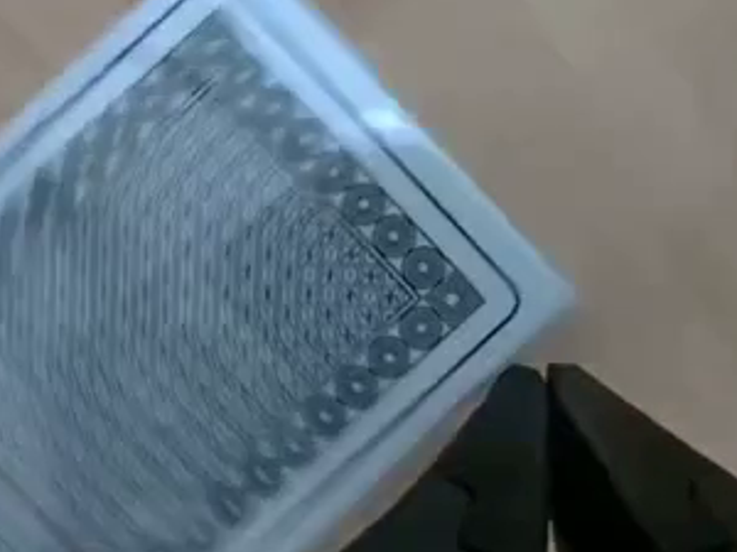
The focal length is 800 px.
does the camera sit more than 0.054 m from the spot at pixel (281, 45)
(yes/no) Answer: yes
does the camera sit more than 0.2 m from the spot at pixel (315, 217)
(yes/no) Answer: no
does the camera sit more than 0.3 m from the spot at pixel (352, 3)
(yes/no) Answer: no
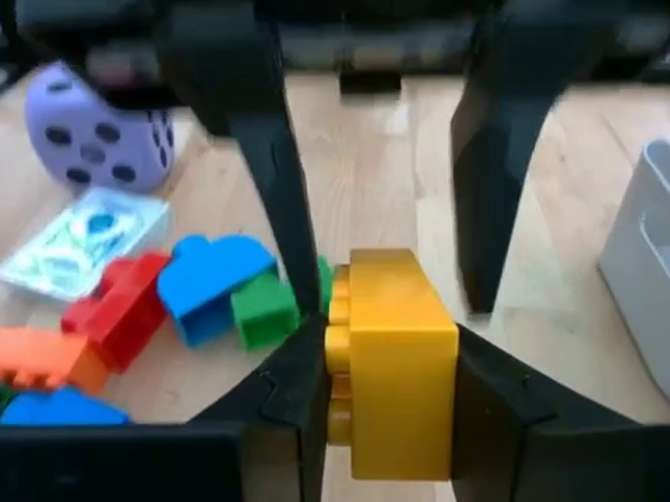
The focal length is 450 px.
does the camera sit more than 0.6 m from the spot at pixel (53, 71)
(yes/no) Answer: no
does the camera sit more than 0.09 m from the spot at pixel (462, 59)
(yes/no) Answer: yes
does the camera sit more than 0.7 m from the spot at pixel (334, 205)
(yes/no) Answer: no
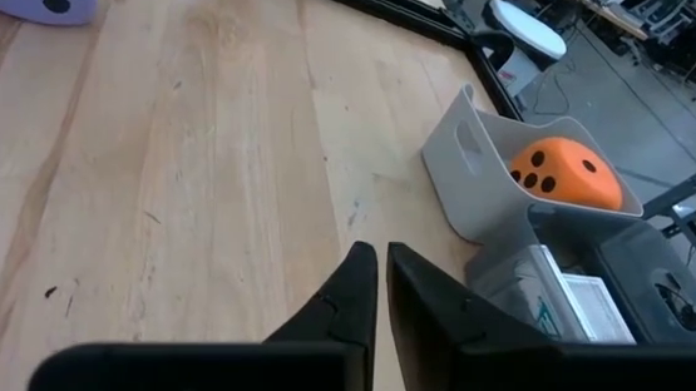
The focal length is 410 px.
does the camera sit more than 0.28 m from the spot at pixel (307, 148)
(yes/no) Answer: yes
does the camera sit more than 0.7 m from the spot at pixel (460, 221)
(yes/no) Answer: no
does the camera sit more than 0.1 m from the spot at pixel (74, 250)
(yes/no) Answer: yes
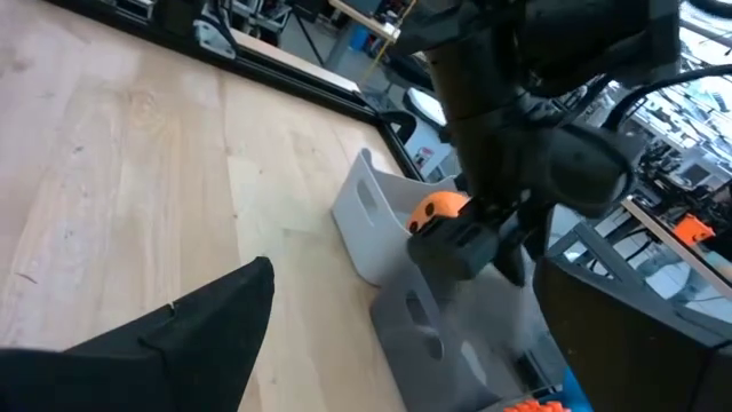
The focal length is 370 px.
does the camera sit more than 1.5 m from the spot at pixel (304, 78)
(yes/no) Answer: no
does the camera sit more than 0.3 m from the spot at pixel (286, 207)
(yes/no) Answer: yes
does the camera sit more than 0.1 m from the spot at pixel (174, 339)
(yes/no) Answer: no
